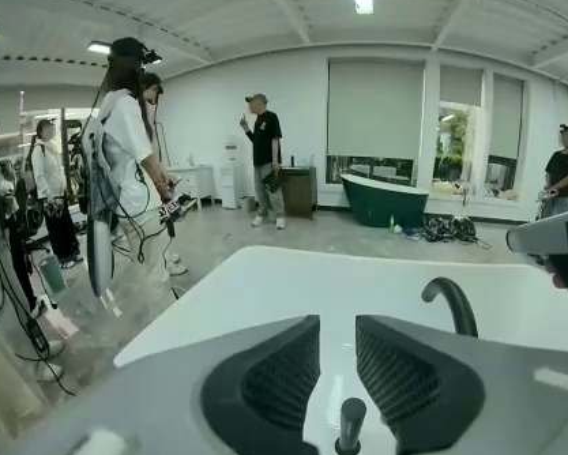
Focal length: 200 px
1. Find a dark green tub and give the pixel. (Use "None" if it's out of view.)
(384,199)
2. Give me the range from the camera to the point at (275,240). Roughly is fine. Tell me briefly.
Looks like 8 ft.
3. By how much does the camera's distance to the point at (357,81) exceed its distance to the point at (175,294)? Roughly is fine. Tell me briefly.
That's about 4 ft.
